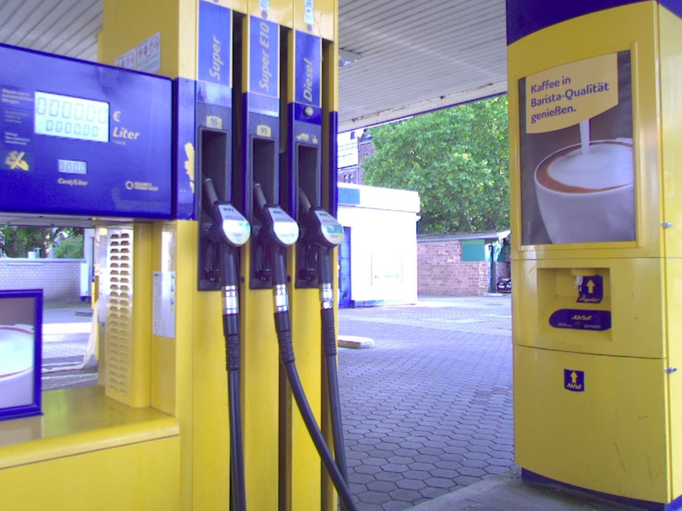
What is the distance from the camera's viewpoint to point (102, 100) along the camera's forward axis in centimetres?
134

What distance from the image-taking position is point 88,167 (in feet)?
4.78

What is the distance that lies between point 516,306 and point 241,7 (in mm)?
2944

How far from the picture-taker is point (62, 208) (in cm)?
140

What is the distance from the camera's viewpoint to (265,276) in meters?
20.7

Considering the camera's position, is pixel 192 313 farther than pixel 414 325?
Yes

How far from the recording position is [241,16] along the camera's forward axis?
1.44m

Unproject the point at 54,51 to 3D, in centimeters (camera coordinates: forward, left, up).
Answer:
(120, 57, 39)

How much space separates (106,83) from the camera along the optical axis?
1.48 metres

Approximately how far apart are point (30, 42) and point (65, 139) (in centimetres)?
19

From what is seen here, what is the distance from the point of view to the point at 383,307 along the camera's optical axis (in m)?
23.9

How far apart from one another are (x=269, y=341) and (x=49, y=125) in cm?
942

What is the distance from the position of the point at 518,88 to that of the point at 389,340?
8.93 metres

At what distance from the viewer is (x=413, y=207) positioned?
25788 mm

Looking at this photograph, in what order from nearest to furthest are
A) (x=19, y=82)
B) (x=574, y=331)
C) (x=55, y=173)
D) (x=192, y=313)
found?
(x=19, y=82)
(x=55, y=173)
(x=574, y=331)
(x=192, y=313)

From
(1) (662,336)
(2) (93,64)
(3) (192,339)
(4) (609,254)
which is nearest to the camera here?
(2) (93,64)

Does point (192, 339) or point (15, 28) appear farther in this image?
point (192, 339)

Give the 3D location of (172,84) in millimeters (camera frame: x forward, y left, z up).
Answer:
(1390, 384, 374)

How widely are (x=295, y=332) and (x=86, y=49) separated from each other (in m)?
9.52

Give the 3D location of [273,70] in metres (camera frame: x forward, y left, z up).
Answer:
(1.82, 0.20, 0.53)

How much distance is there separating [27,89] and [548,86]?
318 cm

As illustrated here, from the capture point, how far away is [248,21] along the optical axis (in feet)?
4.79
